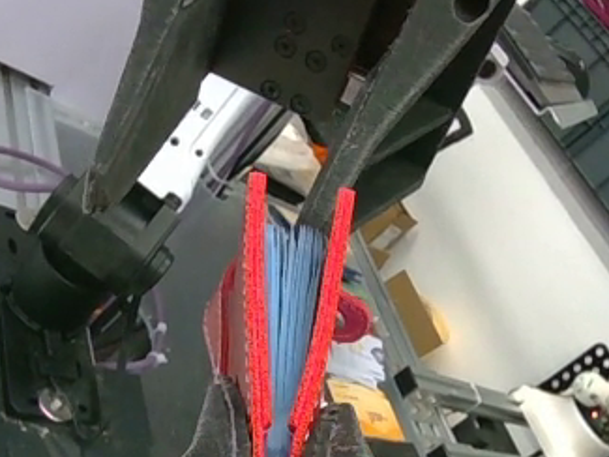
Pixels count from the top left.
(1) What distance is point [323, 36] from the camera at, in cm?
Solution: Around 21.3 cm.
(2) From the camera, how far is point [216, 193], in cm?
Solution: Around 88.9 cm.
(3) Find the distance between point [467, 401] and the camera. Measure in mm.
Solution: Around 929 mm.
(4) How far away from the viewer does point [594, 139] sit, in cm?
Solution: Around 237.6 cm.
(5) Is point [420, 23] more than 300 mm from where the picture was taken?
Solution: No.
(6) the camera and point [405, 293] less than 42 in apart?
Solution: No.
